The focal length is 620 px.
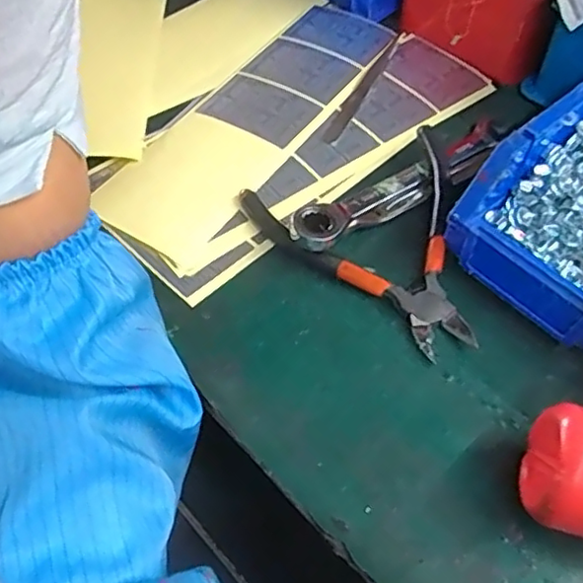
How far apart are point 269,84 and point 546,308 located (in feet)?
0.813

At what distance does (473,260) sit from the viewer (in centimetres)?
33.5

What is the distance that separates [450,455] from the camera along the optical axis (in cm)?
29.0

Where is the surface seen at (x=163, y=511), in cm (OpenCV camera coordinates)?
(-5.3, 8.9, 25.1)

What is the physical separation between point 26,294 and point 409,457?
0.182 meters

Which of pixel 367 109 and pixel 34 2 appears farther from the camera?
pixel 367 109

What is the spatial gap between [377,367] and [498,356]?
0.062 m

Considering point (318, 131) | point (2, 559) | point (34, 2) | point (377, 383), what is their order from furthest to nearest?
point (318, 131) → point (377, 383) → point (2, 559) → point (34, 2)

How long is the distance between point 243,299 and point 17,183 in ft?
0.493

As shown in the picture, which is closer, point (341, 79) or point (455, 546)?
point (455, 546)

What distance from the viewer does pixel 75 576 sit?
8.76 inches

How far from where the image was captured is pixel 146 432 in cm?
27.0

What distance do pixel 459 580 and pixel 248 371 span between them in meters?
0.130

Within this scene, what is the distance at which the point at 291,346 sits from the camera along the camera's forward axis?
324mm

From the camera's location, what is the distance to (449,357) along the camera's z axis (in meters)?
0.321

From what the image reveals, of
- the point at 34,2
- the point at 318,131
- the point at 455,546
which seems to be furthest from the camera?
the point at 318,131

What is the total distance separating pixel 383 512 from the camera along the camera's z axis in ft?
0.883

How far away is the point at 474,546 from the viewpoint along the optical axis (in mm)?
266

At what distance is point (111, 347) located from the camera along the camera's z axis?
0.258 m

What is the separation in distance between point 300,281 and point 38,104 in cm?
18.0

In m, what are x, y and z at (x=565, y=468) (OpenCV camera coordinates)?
(0.105, 0.068, 0.246)

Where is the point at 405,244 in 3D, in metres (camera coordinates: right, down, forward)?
(0.065, -0.028, 0.360)
